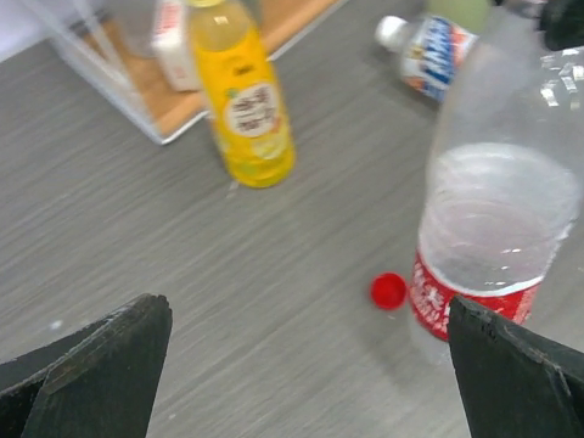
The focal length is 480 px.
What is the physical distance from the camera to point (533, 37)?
0.143 meters

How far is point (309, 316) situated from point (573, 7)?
1.084 feet

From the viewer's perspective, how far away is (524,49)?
14.6cm

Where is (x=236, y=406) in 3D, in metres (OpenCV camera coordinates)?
(-0.046, 0.156, 0.390)

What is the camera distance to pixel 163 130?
0.515 m

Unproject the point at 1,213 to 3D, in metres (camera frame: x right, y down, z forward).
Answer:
(-0.296, -0.005, 0.503)

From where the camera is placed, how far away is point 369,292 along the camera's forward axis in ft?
1.379

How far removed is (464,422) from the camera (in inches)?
14.30

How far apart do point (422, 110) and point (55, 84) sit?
42.0 centimetres

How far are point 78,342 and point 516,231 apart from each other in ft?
0.514

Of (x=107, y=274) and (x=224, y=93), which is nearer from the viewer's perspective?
(x=224, y=93)

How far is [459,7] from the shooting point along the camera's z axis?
487 mm

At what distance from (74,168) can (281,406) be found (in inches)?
12.99

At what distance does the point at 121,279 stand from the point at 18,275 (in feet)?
0.339

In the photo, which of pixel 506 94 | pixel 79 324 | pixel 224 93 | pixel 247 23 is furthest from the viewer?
pixel 79 324

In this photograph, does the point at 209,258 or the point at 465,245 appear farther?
the point at 209,258

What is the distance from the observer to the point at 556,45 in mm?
132

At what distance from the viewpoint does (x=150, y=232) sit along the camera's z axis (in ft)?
1.551

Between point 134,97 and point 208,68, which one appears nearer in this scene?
point 208,68

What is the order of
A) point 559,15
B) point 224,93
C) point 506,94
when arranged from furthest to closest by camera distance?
1. point 224,93
2. point 506,94
3. point 559,15

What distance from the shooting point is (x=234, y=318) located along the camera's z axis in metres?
0.424

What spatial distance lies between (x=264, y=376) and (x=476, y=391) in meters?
0.301

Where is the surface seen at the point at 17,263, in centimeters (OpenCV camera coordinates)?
(-26.7, 4.4, 47.5)
